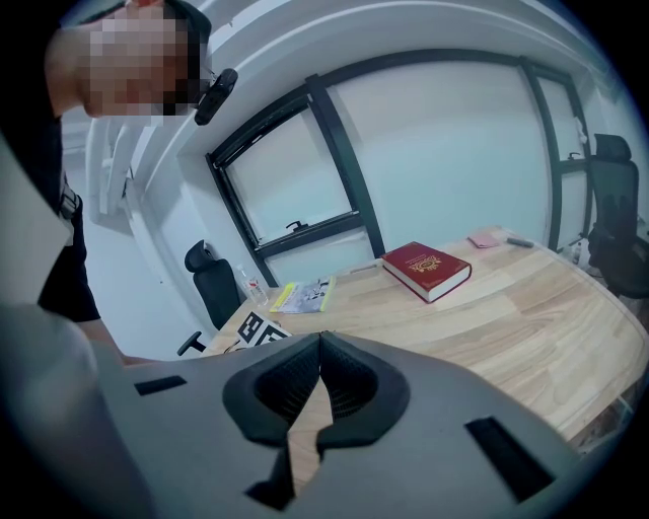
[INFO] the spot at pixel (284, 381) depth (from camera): 0.07 meters
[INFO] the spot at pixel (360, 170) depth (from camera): 0.75 meters
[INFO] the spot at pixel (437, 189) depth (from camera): 0.75 meters
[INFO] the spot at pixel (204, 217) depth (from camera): 0.84 meters
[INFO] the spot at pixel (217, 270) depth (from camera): 0.87 meters
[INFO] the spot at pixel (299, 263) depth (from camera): 1.19 meters
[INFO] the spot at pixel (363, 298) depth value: 0.49 meters
